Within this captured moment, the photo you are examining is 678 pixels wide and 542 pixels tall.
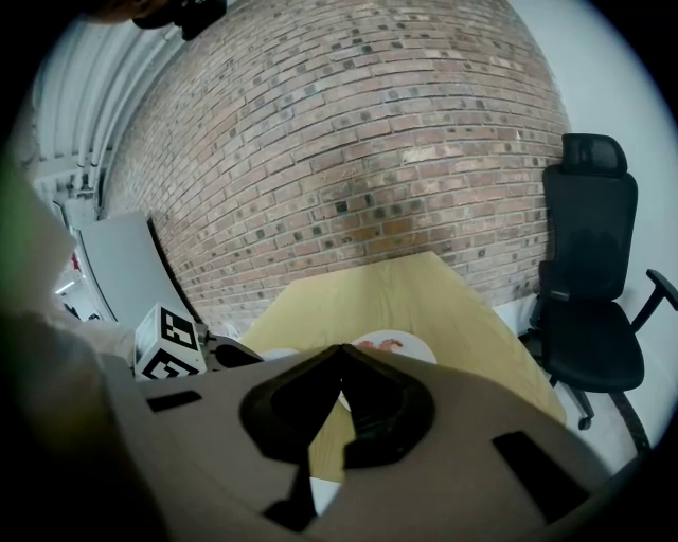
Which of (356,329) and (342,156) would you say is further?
(342,156)

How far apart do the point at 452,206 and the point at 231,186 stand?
922 millimetres

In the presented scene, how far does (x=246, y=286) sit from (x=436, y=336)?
89.0 cm

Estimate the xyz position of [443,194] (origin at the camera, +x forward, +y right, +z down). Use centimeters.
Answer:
(49.1, 37.2, -26.1)

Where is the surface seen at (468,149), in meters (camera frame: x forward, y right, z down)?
(0.406, 0.464, -0.422)

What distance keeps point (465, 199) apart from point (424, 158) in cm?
21.8

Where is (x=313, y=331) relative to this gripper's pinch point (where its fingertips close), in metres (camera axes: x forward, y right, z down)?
(0.248, -0.057, 0.101)

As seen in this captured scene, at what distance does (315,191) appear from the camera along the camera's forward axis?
22.06 inches

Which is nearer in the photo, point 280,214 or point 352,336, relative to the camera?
point 352,336

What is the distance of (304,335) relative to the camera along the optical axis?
35.1 centimetres

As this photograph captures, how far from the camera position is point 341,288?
51.8 centimetres

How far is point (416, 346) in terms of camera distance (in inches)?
8.77

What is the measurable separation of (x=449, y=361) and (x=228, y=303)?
113.5cm

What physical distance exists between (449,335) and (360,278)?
34.0 cm

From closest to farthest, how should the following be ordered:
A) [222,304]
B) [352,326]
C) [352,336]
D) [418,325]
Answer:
[418,325] < [352,336] < [352,326] < [222,304]

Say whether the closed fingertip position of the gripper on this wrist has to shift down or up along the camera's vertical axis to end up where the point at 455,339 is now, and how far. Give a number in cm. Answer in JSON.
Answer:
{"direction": "down", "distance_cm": 6.8}

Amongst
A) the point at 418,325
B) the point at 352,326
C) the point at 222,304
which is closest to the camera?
the point at 418,325

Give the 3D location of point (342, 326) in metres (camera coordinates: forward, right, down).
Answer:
(0.343, 0.005, 0.135)

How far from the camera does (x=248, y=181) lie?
0.575 metres

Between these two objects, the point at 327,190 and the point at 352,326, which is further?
the point at 327,190

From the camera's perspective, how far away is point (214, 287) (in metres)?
0.861

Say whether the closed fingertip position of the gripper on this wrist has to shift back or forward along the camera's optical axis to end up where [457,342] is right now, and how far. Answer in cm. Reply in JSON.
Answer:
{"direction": "forward", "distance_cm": 10.3}

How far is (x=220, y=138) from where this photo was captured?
0.501 meters

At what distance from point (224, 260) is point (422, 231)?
97.3cm

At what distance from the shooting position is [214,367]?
6.47 inches

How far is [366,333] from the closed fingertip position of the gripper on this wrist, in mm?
219

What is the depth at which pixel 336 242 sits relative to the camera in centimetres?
63.2
